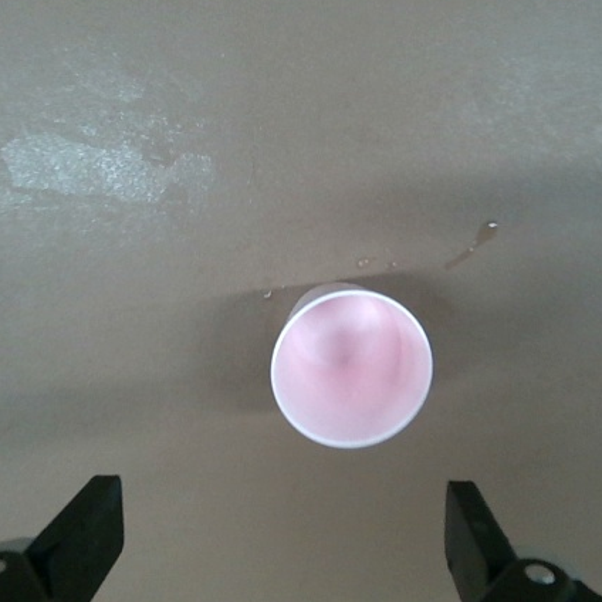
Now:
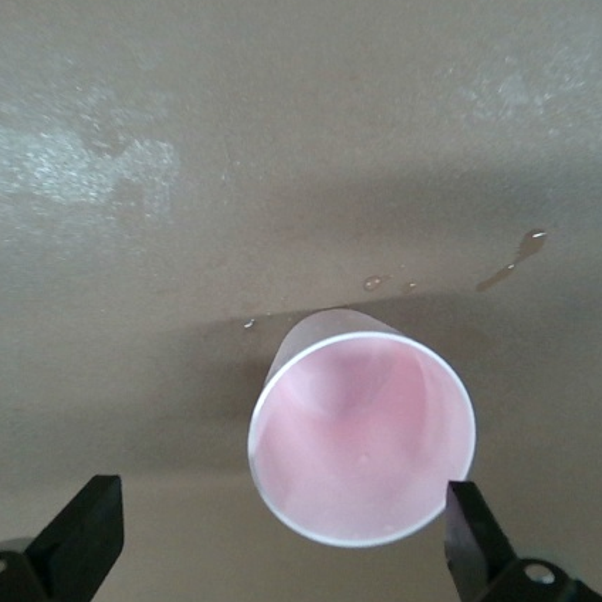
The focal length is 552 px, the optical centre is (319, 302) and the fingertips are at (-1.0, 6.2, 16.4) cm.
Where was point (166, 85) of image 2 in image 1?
[206, 113]
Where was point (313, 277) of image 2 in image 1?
[317, 258]
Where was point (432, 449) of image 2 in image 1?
[404, 382]
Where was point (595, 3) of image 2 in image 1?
[532, 47]
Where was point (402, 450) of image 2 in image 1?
[383, 385]
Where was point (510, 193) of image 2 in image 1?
[469, 193]
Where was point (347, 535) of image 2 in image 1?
[342, 439]
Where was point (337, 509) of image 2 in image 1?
[335, 426]
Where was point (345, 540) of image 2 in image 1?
[341, 442]
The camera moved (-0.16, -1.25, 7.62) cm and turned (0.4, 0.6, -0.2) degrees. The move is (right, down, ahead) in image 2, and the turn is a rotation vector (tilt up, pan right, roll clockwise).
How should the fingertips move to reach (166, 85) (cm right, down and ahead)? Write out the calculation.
Match in image 1: (206, 113)
Lens distortion: small
Corrected for the turn = (206, 113) rotated by (-0.4, -0.6, 0.2) degrees = (201, 116)
Parallax in x = 201 - 166 = 35 px
Pixels from centre = 201 - 319 = -118 px
Depth = (focal length * move right - pixels from centre * move ahead) / parallax = (552 * (-0.16) - (-118) * 7.62) / 35 = (-88.32 - (-899.16)) / 35 = 810.84 / 35 = 23.2 cm
Right of the camera = (x - centre x) * depth / focal length = (166 - 319) * 23.2 / 552 = -6.4 cm
Down from the camera = (y - centre y) * depth / focal length = (85 - 302) * 23.2 / 552 = -9.1 cm
From the fingertips = (right, down, depth) - fingertips = (-6.4, -9.1, 23.2) - (-1.0, 6.2, 16.4) = (-5.4, -15.3, 6.8) cm
Is that point where the fingertips would close? no
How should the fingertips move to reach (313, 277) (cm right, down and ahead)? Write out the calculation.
Match in image 1: (317, 258)
Lens distortion: small
Corrected for the turn = (317, 258) rotated by (-0.4, -0.6, 0.2) degrees = (311, 262)
Parallax in y = 262 - 277 = -15 px
Pixels from centre = 262 - 302 = -40 px
Depth = (focal length * move down - pixels from centre * move ahead) / parallax = (552 * (-1.25) - (-40) * 7.62) / (-15) = (-690 - (-304.8)) / (-15) = -385.2 / (-15) = 25.7 cm
Right of the camera = (x - centre x) * depth / focal length = (313 - 319) * 25.7 / 552 = -0.3 cm
Down from the camera = (y - centre y) * depth / focal length = (277 - 302) * 25.7 / 552 = -1.2 cm
From the fingertips = (right, down, depth) - fingertips = (-0.3, -1.2, 25.7) - (-1.0, 6.2, 16.4) = (0.7, -7.4, 9.3) cm
Is that point where the fingertips would close? no
